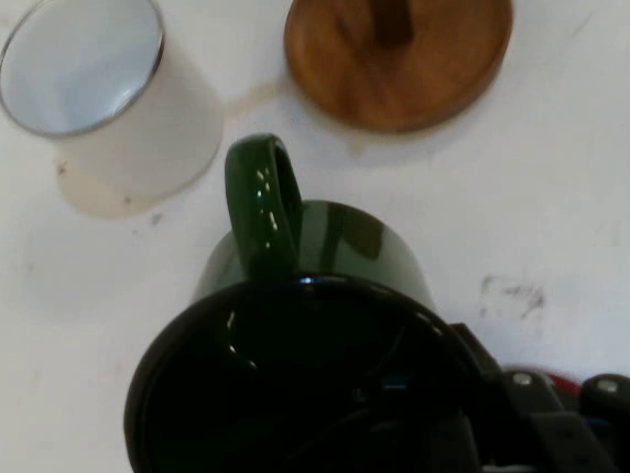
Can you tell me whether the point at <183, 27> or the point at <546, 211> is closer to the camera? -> The point at <546, 211>, by the look of it.
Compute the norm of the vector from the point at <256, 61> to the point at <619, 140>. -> roughly 9.8 in
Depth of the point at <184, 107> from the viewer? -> 16.1 in.
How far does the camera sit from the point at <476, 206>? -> It's 15.8 in away.
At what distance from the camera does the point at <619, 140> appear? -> About 15.4 in from the camera.
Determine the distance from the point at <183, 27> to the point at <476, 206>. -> 10.5 in
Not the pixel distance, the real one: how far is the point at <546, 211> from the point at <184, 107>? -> About 8.8 in.
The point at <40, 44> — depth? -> Roughly 15.4 in.
